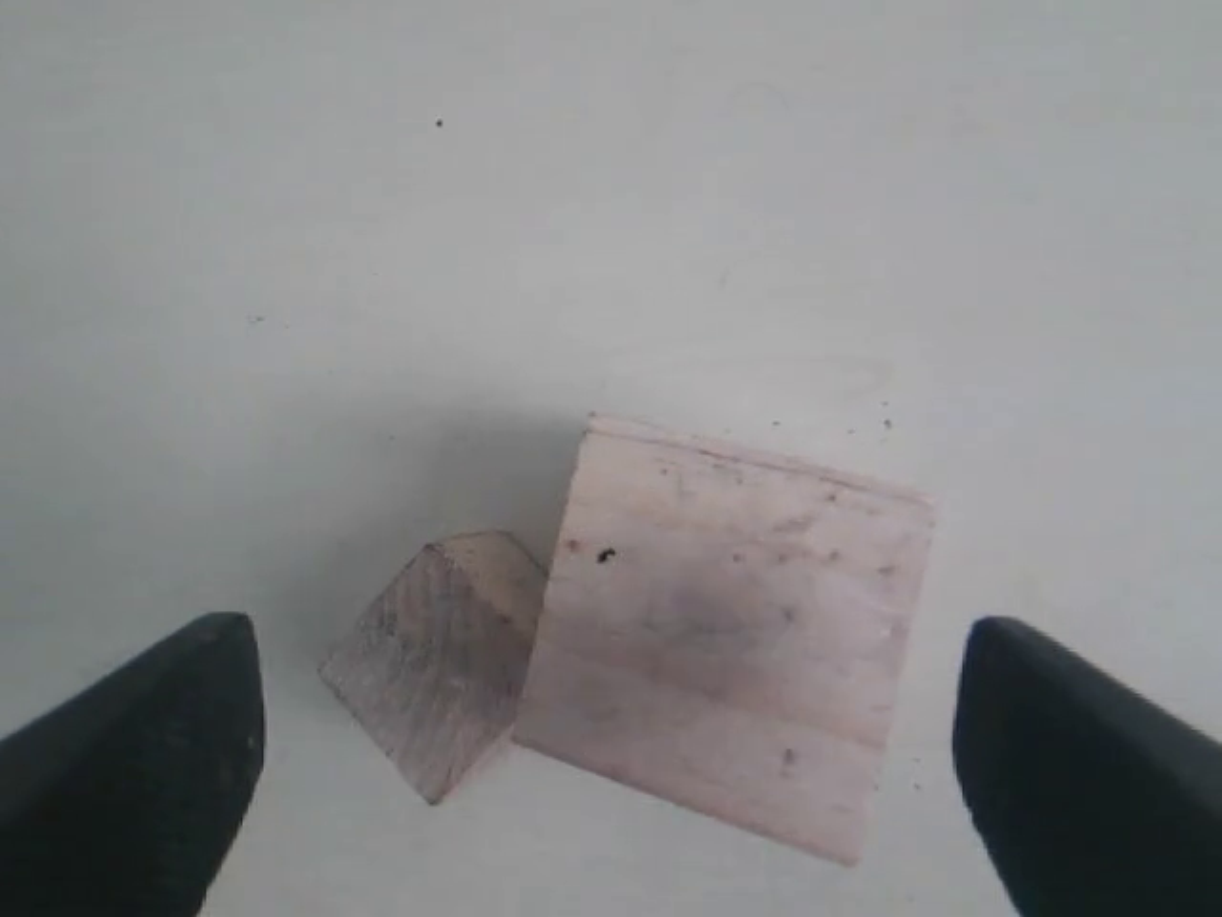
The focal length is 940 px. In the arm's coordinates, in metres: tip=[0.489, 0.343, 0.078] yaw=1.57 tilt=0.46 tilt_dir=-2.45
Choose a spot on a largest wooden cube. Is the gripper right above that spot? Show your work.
Largest wooden cube: pixel (732, 600)
Where the gripper would land: (671, 610)
Gap right in the picture: about 0.011 m
Gap up in the picture: about 0.002 m
Picture right, in the arm's axes = (cos(yaw), sin(yaw)) = (cos(1.57), sin(1.57)) = (0.001, 1.000)
Picture up, in the arm's axes = (-sin(yaw), cos(yaw)) = (-1.000, 0.001)
Move = gap right * picture right + gap up * picture up = 0.011 * (0.001, 1.000) + 0.002 * (-1.000, 0.001) = (-0.002, 0.011) m
Target = tip + move = (0.489, 0.343) + (-0.002, 0.011) = (0.487, 0.354) m
Distance to move = sqrt((-0.002)^2 + 0.011^2) = 0.011 m
Lined up (within 0.02 m)? 0.011 < 0.02, so yes
